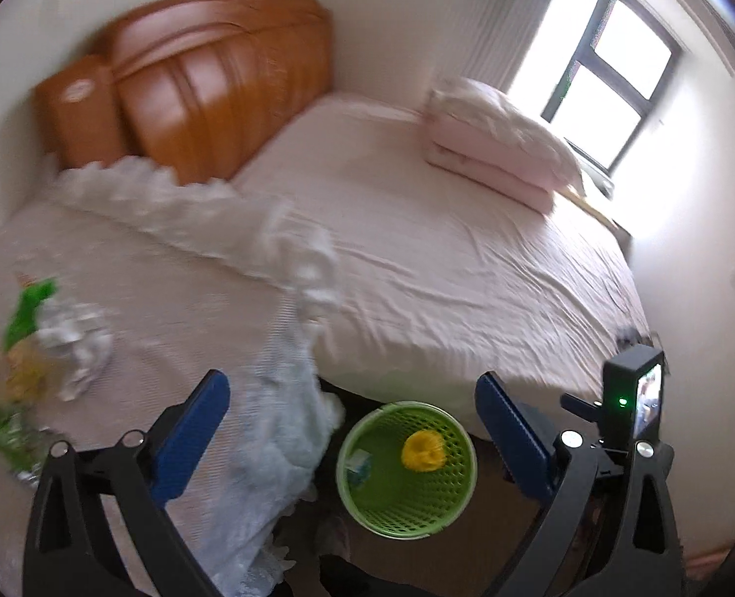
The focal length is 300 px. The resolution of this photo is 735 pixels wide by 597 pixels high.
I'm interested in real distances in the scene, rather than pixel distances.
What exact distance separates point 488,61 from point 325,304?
204.6 cm

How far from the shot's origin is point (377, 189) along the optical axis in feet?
3.087

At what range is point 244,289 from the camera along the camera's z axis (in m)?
0.263

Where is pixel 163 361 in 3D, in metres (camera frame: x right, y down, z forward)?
(-0.170, 0.054, 0.210)

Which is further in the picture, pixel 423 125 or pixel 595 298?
pixel 423 125

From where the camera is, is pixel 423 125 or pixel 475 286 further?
pixel 423 125

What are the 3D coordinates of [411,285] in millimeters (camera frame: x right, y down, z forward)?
(108, -32, 748)

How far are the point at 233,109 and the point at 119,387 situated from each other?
0.772 metres

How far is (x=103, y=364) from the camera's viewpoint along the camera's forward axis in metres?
0.189

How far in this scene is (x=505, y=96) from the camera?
3.456 ft

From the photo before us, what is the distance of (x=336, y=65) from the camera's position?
1.301m

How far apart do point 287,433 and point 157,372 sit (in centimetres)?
22.0

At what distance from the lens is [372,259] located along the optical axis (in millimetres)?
764

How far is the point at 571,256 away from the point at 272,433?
1.288 metres

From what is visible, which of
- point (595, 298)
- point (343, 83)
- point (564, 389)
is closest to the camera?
point (564, 389)

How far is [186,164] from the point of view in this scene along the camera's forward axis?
1.831ft

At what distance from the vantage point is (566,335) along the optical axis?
804mm

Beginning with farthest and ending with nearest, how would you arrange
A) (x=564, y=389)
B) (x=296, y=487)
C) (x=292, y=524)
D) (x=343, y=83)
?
(x=343, y=83) → (x=292, y=524) → (x=564, y=389) → (x=296, y=487)

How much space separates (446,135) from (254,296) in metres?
1.051

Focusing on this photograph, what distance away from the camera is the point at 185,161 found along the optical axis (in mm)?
553

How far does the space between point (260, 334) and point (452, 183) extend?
106.1cm

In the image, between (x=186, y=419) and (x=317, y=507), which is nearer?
(x=186, y=419)

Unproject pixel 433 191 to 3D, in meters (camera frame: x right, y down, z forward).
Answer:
(0.241, -0.382, 1.026)
